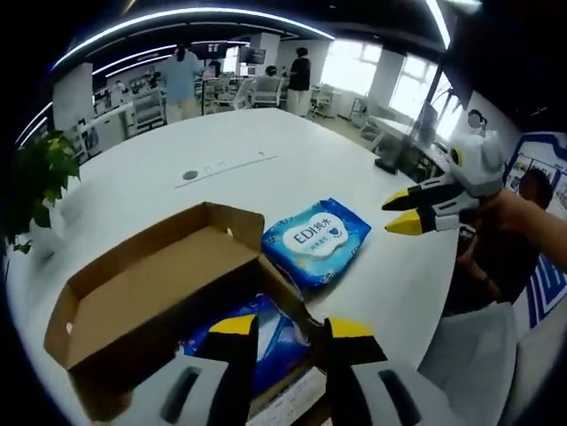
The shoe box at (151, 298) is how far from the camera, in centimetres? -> Depth: 14 cm.
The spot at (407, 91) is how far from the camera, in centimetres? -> Depth: 261 cm.
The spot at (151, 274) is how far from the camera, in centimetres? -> Depth: 18 cm.
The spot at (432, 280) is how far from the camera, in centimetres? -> Depth: 31 cm.
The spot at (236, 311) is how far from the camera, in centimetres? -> Depth: 18 cm.
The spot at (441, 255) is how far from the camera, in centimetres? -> Depth: 36 cm.
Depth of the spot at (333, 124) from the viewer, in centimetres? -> 348 cm, roughly.
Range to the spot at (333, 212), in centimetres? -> Approximately 33 cm.
